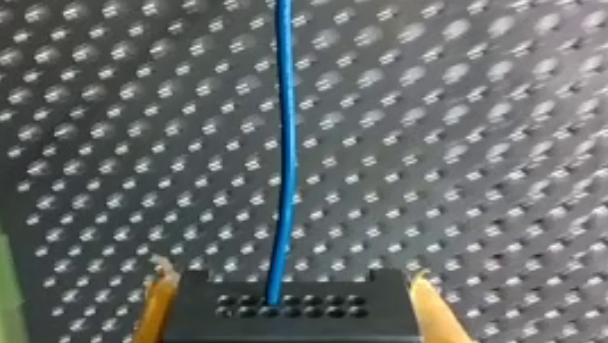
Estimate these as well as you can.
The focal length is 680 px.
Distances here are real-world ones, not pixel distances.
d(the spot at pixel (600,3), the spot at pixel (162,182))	8.9 inches
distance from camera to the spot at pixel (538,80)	12.8 inches
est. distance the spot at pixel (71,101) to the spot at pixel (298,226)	5.3 inches
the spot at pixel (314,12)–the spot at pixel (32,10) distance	5.5 inches
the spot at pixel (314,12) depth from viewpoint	12.7 inches
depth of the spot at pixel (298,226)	14.3 inches
